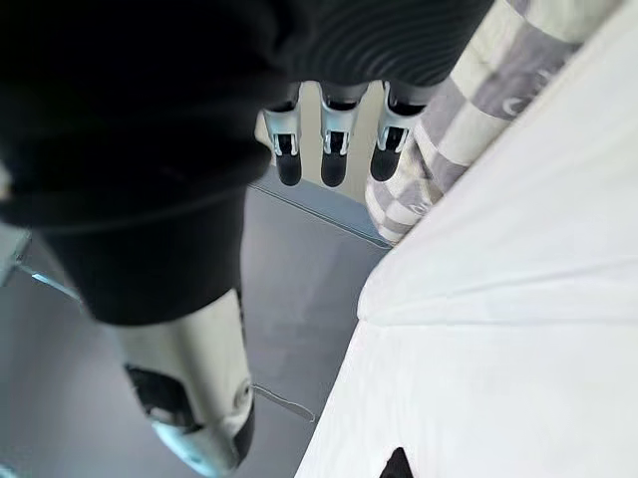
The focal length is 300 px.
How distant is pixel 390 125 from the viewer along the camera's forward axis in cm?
14.3

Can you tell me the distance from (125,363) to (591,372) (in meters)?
0.173

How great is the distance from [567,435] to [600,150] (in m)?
0.154

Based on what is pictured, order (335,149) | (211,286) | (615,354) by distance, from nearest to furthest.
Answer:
1. (211,286)
2. (615,354)
3. (335,149)

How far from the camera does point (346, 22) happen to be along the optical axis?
0.063m

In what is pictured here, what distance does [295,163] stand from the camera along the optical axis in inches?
6.99

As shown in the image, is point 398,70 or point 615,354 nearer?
point 398,70

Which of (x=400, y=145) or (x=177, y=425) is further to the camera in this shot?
(x=400, y=145)

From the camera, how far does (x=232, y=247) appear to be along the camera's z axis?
2.41 inches

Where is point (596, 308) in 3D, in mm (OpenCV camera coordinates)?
(131, 26, 136)

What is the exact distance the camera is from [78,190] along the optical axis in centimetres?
4.5

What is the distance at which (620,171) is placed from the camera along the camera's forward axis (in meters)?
0.151

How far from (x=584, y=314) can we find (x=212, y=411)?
168 millimetres

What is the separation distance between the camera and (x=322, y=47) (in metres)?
0.067

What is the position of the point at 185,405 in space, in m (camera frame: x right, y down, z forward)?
(-0.028, 0.034, 0.067)

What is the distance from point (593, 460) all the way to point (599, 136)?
17.3 centimetres

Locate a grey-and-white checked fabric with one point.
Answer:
[478,100]

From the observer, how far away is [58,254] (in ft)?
0.169
